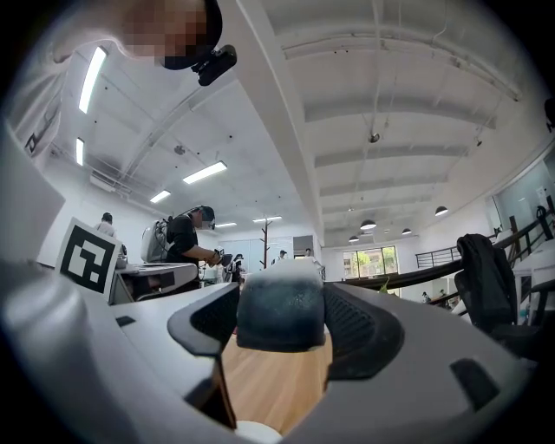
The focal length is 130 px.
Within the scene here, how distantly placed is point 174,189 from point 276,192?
4070 mm

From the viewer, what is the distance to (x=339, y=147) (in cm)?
295.0

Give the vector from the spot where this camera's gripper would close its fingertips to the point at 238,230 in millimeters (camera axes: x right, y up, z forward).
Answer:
(-2408, -517, 7289)

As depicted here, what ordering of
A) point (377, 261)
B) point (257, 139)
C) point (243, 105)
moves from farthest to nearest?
point (377, 261) > point (257, 139) > point (243, 105)

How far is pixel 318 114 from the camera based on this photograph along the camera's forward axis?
78.75 inches

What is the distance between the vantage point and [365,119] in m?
2.037

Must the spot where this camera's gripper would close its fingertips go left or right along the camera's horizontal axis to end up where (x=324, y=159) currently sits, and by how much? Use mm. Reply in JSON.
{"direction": "right", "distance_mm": 1272}

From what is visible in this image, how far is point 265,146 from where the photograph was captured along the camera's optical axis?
295.5 centimetres

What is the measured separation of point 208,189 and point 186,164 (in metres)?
1.459

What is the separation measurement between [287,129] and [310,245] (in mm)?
5645

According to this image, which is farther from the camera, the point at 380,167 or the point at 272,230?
the point at 272,230

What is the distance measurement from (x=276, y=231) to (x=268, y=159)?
162.50 inches

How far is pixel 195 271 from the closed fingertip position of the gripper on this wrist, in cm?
16.5

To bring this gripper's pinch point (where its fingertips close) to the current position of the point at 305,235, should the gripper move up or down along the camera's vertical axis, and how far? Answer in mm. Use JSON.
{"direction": "down", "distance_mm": 682}

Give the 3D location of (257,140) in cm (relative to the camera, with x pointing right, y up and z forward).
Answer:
(-52.6, 185.4, 276.3)

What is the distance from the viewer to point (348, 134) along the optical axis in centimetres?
254.8

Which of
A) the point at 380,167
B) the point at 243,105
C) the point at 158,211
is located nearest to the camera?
the point at 243,105

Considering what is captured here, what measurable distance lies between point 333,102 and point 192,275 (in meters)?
3.020

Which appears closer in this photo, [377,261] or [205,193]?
[205,193]

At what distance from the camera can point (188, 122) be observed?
203.0cm

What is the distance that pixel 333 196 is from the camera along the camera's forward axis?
16.260 ft

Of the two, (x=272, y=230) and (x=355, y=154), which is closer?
(x=355, y=154)

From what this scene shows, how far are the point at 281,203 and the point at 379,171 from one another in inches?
158.52

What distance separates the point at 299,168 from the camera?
4.657ft

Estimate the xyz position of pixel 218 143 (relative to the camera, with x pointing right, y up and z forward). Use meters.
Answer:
(-1.452, 1.841, 2.715)

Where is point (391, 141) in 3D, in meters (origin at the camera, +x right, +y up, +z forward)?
(2.881, 2.030, 2.465)

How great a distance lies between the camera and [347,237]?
700.9cm
